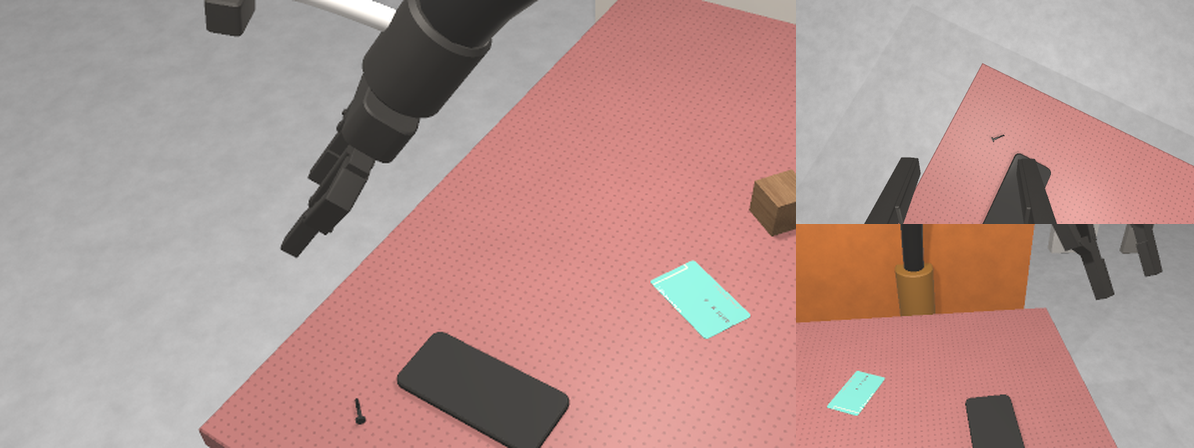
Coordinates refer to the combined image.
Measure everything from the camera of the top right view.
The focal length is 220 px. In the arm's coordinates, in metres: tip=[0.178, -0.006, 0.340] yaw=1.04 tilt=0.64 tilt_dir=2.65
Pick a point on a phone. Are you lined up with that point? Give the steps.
Phone: at (1009, 208)
Where the gripper would land, going straight down: (983, 142)
Error right in the image: about 0.047 m
Error up in the image: about -0.113 m
Image right, in the arm's axes = (cos(yaw), sin(yaw)) = (cos(1.04), sin(1.04)) = (0.506, 0.862)
Image up, in the arm's axes = (-sin(yaw), cos(yaw)) = (-0.862, 0.506)
Move = error right * image right + error up * image up = 0.047 * (0.506, 0.862) + (-0.113) * (-0.862, 0.506) = (0.121, -0.017) m
New position = tip + move = (0.178, -0.006) + (0.121, -0.017) = (0.299, -0.023) m
Distance to move = sqrt(0.121^2 + (-0.017)^2) = 0.122 m
Lined up (within 0.02 m)? 0.122 >= 0.02, so no
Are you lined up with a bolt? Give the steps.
Bolt: at (997, 137)
Where the gripper would land, going straight down: (983, 142)
Error right in the image: about 0.025 m
Error up in the image: about 0.009 m
Image right, in the arm's axes = (cos(yaw), sin(yaw)) = (cos(1.04), sin(1.04)) = (0.506, 0.862)
Image up, in the arm's axes = (-sin(yaw), cos(yaw)) = (-0.862, 0.506)
Move = error right * image right + error up * image up = 0.025 * (0.506, 0.862) + 0.009 * (-0.862, 0.506) = (0.005, 0.026) m
New position = tip + move = (0.178, -0.006) + (0.005, 0.026) = (0.183, 0.020) m
Distance to move = sqrt(0.005^2 + 0.026^2) = 0.026 m
Lined up (within 0.02 m)? 0.026 >= 0.02, so no
